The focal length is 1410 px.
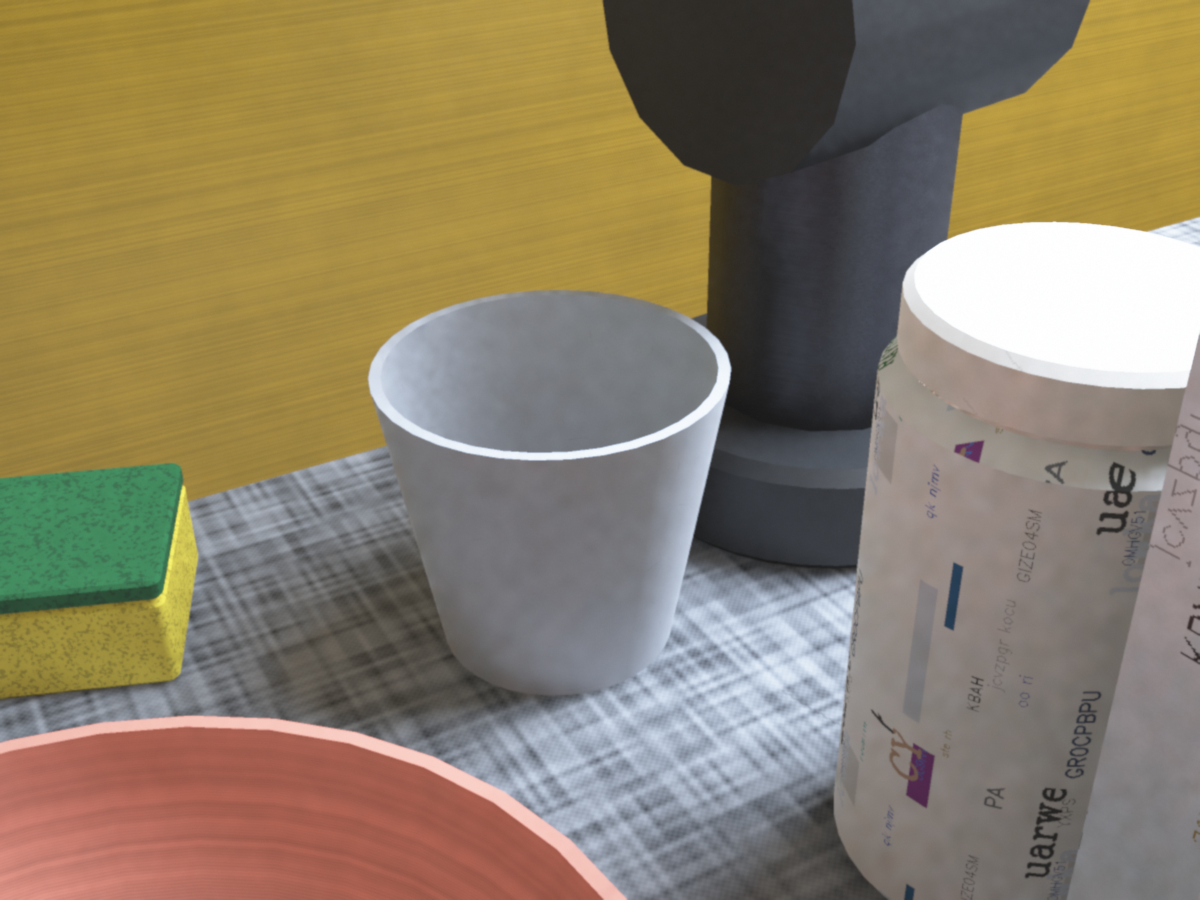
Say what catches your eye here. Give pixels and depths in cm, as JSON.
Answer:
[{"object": "jar", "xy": [1005, 549], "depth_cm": 24.9}]

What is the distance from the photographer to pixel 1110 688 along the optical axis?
25.9cm

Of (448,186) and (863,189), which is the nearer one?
(863,189)

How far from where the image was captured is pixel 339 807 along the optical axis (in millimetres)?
268

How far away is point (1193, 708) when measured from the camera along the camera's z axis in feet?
0.70

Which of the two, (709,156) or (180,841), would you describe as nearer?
(180,841)

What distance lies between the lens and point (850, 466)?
15.97 inches

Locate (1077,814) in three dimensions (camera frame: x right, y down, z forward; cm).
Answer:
(9.3, 7.1, 27.6)

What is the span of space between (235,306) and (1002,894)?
0.49 metres

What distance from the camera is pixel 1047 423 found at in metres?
0.24

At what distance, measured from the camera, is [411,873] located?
0.26 meters

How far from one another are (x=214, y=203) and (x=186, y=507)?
0.904 ft

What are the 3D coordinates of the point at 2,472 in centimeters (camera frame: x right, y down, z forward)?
(-27.9, 1.0, 65.8)

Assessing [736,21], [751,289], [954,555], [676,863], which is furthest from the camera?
[751,289]

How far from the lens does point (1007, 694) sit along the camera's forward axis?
0.865 feet

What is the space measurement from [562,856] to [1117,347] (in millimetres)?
127

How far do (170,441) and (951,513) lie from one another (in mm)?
519

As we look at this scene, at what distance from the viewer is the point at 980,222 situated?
911 mm
